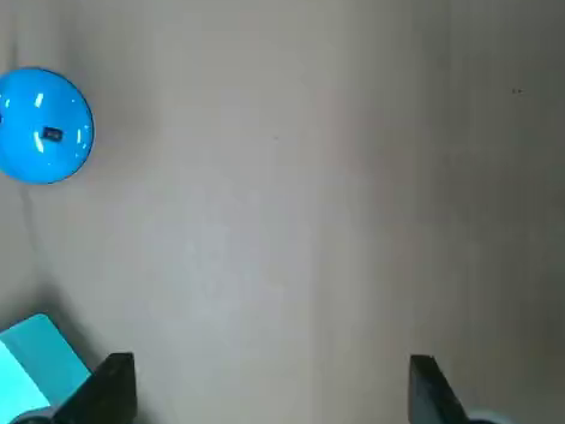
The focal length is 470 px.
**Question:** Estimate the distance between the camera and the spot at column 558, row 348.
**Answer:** 0.600 meters

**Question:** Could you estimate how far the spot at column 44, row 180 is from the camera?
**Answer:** 0.589 meters

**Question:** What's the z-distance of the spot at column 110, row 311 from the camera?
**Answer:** 0.623 meters

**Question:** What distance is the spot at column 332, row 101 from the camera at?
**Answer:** 0.568 meters

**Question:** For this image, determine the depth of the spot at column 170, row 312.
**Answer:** 0.619 meters

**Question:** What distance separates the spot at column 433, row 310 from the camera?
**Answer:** 0.601 meters

